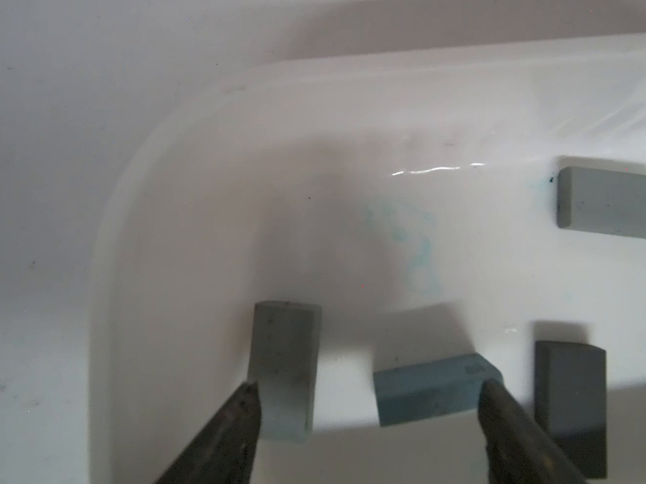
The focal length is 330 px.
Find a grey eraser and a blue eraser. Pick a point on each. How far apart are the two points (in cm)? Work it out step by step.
Grey eraser: at (285, 368), depth ≈ 11.8 cm
Blue eraser: at (432, 393), depth ≈ 11.6 cm
Gap across the image ≈ 5.2 cm
Depth gap = 11.8 - 11.6 = 0.2 cm
Total distance = √(gap across the image² + depth gap²) = √(5.2² + 0.2²) = 5.2 cm
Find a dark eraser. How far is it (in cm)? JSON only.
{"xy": [569, 405], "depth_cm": 12.5}
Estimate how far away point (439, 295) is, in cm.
13.6
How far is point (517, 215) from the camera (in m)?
0.14
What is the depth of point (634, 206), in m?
0.14
